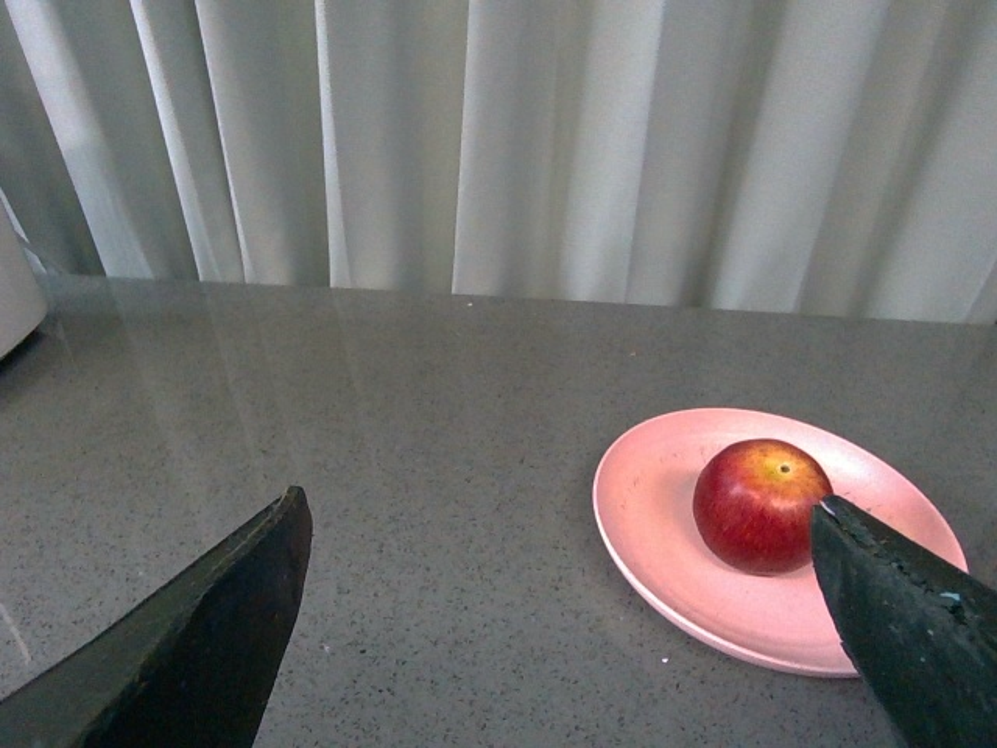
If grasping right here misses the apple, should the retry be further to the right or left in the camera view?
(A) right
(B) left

A

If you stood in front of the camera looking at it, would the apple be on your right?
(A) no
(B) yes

A

